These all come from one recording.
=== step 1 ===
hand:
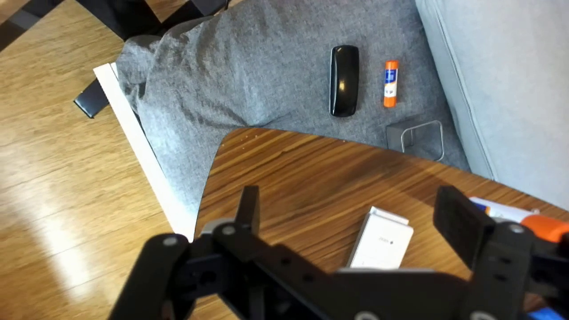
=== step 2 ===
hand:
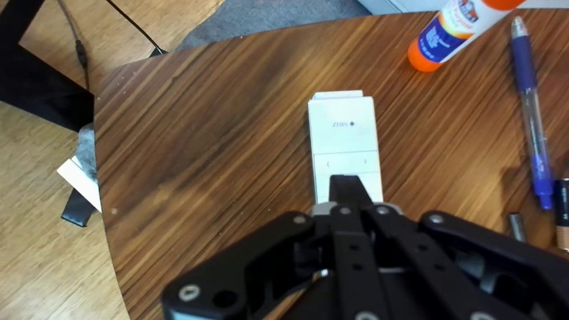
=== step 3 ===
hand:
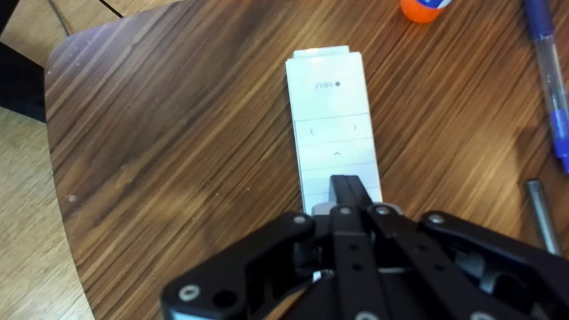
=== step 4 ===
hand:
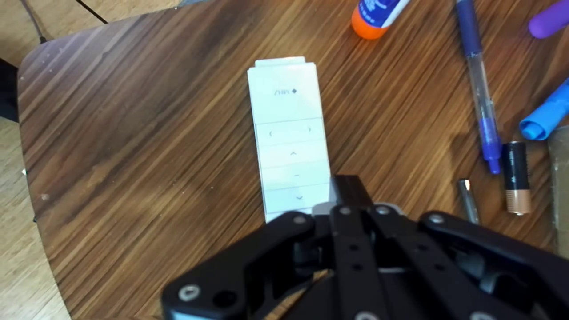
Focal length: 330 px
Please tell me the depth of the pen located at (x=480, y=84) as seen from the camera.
8.9 inches
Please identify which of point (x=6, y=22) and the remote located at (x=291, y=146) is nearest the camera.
the remote located at (x=291, y=146)
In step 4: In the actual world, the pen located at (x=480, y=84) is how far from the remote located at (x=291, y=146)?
5.6 inches
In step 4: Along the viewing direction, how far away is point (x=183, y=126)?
8.4 inches
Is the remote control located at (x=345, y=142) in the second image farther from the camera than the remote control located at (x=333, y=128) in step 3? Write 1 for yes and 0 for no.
1
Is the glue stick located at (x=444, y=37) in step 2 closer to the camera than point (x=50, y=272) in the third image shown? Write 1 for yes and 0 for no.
1
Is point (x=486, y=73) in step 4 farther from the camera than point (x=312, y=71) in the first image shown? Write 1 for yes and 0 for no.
0
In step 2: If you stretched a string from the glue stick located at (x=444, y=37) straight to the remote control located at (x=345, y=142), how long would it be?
3.3 inches
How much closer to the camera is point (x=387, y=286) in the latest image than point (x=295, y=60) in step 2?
5.7 inches
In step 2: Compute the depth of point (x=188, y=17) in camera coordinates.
48.8 inches
